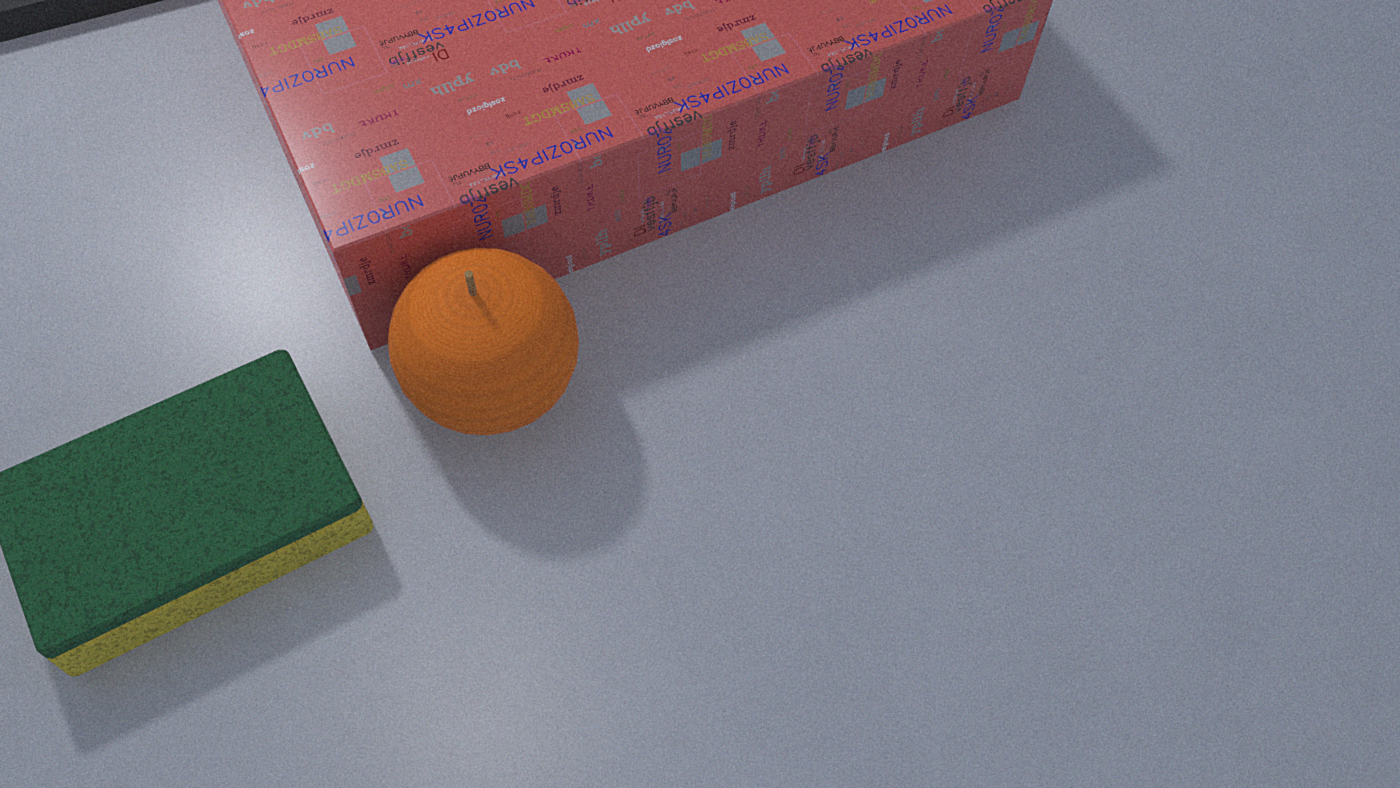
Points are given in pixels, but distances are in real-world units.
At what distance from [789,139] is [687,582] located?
164mm

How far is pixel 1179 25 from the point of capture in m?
0.533

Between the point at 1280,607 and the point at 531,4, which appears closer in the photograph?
the point at 1280,607

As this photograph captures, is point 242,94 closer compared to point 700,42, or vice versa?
point 700,42

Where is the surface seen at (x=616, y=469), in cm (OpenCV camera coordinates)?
(-2.8, 2.5, 42.5)

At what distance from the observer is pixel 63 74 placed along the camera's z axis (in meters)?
0.507

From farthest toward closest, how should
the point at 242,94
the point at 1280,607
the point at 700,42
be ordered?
the point at 242,94, the point at 700,42, the point at 1280,607

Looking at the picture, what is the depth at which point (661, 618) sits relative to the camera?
15.75 inches

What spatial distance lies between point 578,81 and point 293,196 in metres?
0.125

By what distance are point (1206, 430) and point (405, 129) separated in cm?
28.8

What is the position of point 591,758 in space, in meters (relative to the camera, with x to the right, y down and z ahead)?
(-0.032, 0.108, 0.378)

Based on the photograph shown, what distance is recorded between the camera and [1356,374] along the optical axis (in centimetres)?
45.0

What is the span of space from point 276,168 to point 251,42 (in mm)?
60

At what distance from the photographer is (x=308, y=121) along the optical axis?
1.379 feet

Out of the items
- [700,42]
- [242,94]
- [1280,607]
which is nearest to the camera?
[1280,607]

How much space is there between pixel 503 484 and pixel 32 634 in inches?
5.66

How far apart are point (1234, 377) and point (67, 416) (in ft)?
1.316

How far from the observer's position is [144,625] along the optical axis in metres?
0.382

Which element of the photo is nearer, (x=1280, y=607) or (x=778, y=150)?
(x=1280, y=607)

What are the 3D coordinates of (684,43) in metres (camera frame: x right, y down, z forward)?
(-0.005, -0.121, 0.441)

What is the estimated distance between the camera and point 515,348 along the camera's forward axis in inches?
15.34

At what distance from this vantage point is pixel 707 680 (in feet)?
1.281

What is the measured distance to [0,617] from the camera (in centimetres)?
39.6
